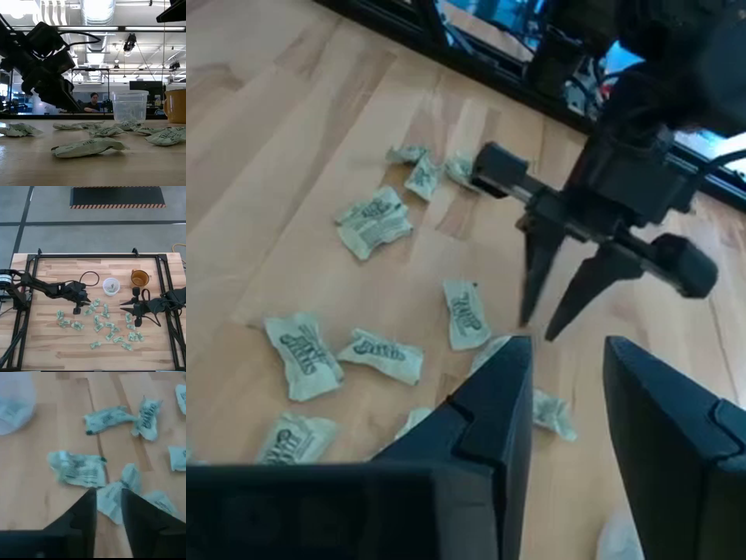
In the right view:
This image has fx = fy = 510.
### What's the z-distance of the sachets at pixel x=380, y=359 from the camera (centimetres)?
31.9 cm

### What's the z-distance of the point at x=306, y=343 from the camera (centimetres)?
31.2 cm

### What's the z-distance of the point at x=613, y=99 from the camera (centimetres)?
33.5 cm

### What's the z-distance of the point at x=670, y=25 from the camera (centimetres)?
27.3 cm

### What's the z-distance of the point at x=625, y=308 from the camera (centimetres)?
45.1 cm

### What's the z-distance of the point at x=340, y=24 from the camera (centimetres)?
57.7 cm

